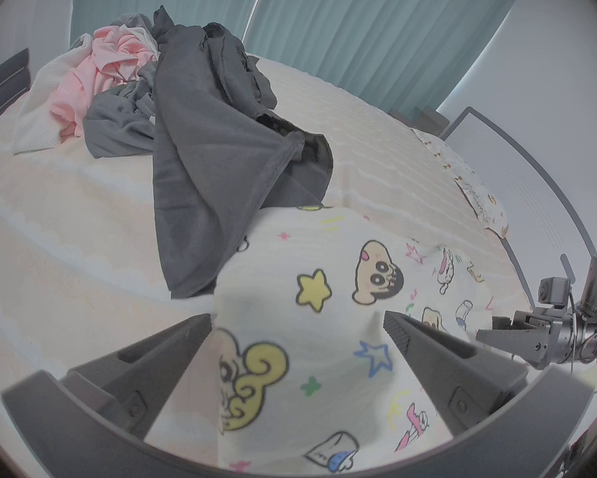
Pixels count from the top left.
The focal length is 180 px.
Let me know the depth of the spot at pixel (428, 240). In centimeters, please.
26.6 centimeters

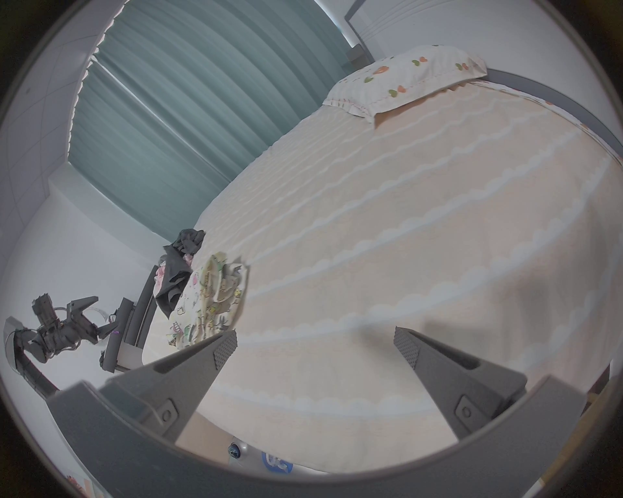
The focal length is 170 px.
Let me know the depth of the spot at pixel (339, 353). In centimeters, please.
14.0 centimeters

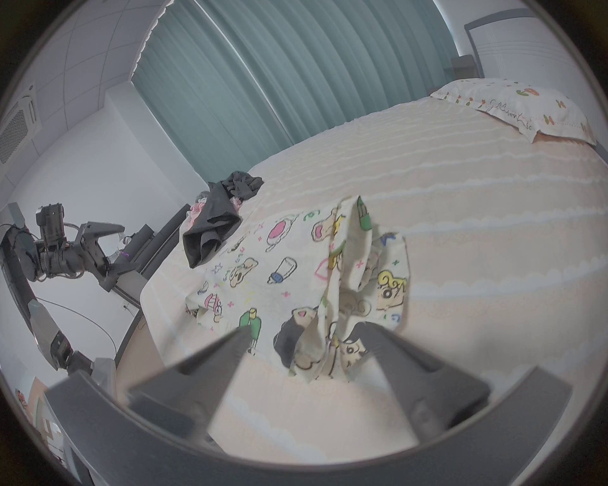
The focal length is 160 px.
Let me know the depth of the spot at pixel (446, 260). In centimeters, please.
12.8 centimeters

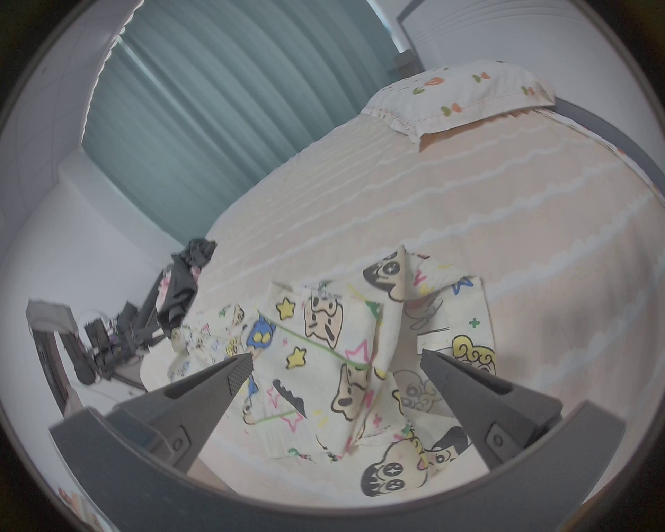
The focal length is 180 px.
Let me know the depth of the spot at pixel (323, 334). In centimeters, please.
13.8 centimeters

